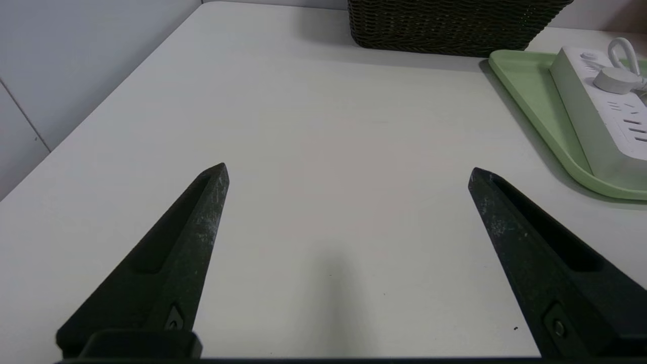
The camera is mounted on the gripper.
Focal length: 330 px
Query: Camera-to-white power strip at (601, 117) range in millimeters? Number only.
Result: 287
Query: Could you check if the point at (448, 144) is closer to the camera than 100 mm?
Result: No
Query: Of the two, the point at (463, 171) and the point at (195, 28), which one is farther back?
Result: point at (195, 28)
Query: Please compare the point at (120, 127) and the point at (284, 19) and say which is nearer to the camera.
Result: point at (120, 127)
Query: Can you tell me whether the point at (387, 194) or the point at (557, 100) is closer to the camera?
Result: point at (387, 194)
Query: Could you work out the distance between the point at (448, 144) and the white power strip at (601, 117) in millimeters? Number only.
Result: 137
